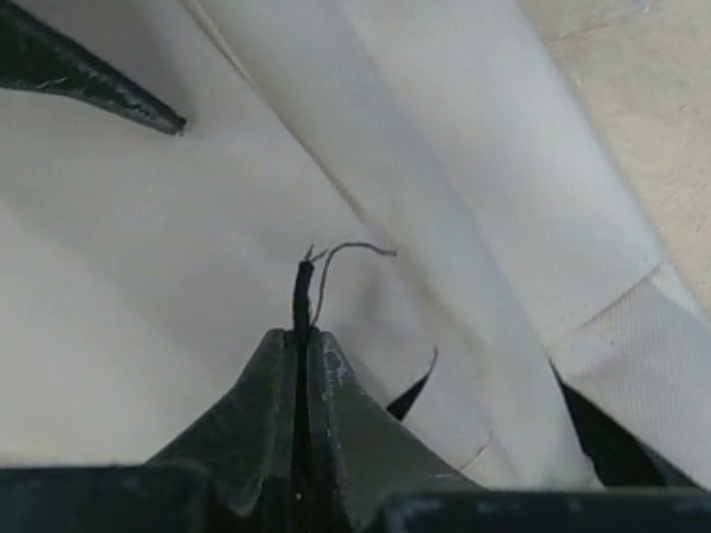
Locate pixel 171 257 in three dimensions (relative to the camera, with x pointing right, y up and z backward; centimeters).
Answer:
(-4.7, 0.2, -18.5)

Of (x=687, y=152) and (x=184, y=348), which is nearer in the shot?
(x=184, y=348)

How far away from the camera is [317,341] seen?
0.134 metres

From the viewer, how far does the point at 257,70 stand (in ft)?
0.591

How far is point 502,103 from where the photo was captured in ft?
0.619

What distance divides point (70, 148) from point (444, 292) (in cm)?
10.3

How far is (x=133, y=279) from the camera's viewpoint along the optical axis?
0.186 m

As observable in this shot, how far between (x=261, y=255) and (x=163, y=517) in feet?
0.497

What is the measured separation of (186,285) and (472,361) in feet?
0.243

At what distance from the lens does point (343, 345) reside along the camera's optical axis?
0.595ft

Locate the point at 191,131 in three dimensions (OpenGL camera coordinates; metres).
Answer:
(-0.041, 0.034, -0.183)

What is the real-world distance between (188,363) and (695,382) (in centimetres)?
12.9

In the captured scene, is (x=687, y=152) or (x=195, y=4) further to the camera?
(x=687, y=152)

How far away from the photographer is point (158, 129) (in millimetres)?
168

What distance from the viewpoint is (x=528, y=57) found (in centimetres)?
18.8

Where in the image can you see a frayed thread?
[302,287]

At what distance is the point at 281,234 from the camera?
0.182m
